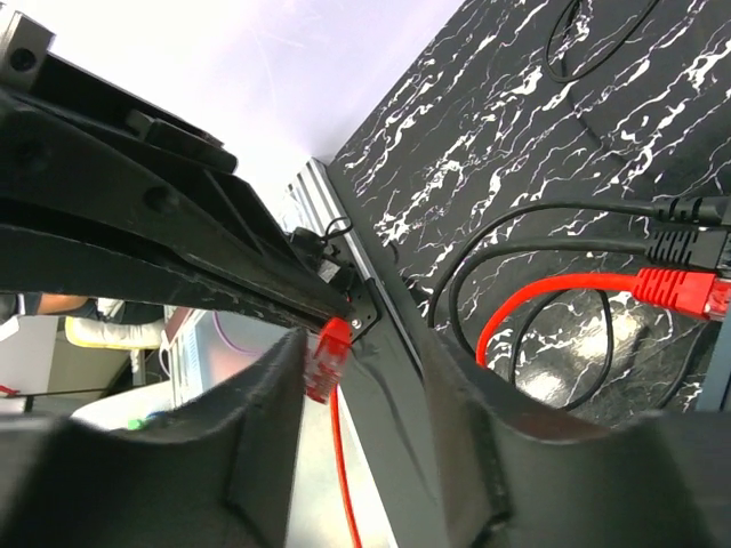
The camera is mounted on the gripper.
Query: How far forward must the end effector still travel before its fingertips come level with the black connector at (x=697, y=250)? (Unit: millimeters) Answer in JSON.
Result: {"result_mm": 15}
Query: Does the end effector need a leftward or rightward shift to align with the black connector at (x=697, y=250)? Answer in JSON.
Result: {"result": "right"}
